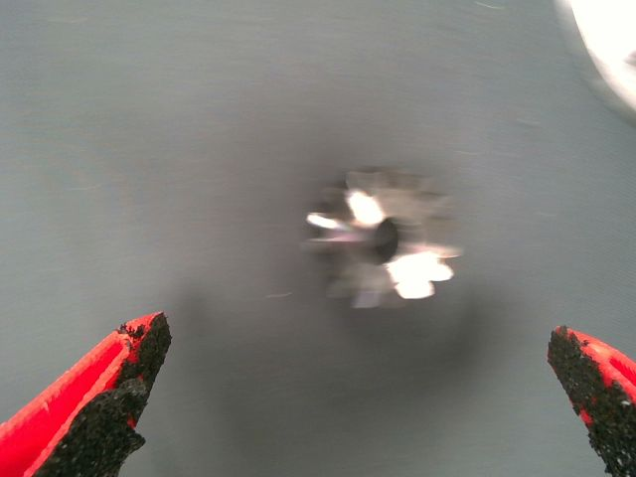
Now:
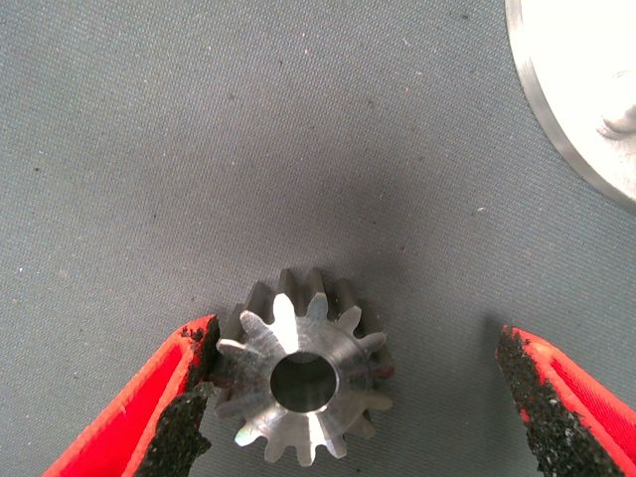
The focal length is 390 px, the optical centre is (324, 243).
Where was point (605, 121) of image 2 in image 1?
[632, 51]
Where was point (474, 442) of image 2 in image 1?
[512, 312]
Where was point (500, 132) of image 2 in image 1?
[549, 59]
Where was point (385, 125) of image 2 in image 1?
[463, 47]
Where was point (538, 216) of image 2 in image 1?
[572, 129]
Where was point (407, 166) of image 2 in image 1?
[478, 81]
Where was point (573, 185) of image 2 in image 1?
[601, 105]
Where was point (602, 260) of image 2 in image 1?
[617, 168]
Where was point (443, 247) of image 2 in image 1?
[500, 150]
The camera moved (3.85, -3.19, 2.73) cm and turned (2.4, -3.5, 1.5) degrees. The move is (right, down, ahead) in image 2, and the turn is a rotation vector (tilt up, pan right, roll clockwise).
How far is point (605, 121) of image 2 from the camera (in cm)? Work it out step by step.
In image 1: (632, 51)
Lens distortion: small
Without the rotation = (632, 51) rotated by (-2.4, 3.5, -1.5) degrees = (660, 53)
Shift in y = 53 − 121 = -68 px
Pixels from centre = 53 − 243 = -190 px
Depth = (focal length × move down − pixels from centre × move ahead) ÷ shift = (390 × (-3.19) − (-190) × 2.73) ÷ (-68) = (-1244.1 − (-518.7)) ÷ (-68) = -725.4 ÷ (-68) = 10.7 cm
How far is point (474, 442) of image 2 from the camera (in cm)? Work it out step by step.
In image 1: (512, 312)
Lens distortion: small
Without the rotation = (512, 312) rotated by (-2.4, 3.5, -1.5) degrees = (546, 326)
Shift in y = 326 − 442 = -116 px
Pixels from centre = 326 − 243 = 83 px
Depth = (focal length × move down − pixels from centre × move ahead) ÷ shift = (390 × (-3.19) − 83 × 2.73) ÷ (-116) = (-1244.1 − 226.59) ÷ (-116) = -1470.69 ÷ (-116) = 12.7 cm
